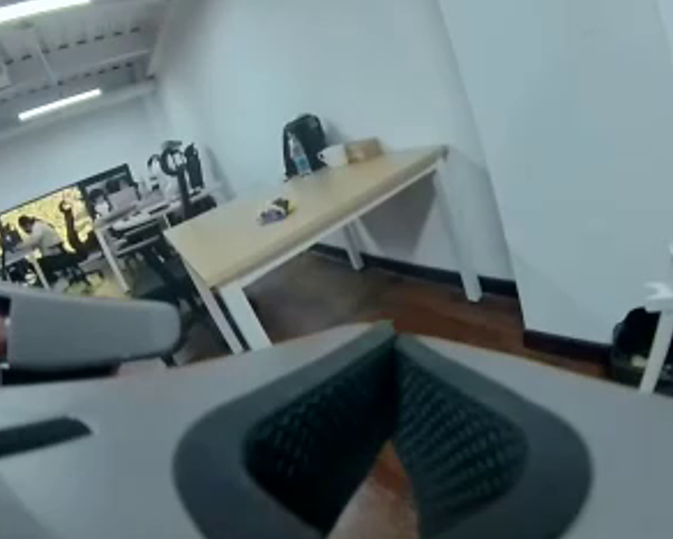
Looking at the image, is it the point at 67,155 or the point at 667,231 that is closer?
the point at 667,231

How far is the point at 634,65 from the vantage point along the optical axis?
47.3 centimetres

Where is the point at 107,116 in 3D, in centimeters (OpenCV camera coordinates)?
(-368.6, -207.8, 469.5)

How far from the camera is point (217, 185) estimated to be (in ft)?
13.459

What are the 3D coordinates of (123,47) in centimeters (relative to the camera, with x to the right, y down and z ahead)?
(-308.9, -274.0, 381.1)

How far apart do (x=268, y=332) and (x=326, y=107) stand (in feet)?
4.398

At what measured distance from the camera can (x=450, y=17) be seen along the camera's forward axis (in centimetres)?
72.2

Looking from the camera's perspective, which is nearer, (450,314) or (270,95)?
(450,314)

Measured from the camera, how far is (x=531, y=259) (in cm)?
100.1

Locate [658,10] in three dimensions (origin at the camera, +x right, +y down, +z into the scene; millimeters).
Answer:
(639, -454, 372)

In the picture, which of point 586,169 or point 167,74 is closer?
point 586,169

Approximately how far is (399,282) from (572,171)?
1.344 m

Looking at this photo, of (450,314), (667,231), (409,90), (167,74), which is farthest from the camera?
(167,74)

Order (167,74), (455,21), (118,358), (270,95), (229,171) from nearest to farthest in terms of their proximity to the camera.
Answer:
(118,358), (455,21), (270,95), (229,171), (167,74)

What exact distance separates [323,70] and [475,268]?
1281 mm

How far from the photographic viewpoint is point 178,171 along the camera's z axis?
1.965 meters

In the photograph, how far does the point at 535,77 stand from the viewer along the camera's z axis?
658 millimetres

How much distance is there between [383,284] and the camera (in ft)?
6.810

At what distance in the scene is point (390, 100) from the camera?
1383 mm

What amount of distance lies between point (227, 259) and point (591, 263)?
1.021 m

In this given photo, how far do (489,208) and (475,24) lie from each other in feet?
2.557

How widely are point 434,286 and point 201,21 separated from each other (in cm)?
298.4

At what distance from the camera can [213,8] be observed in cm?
226.6
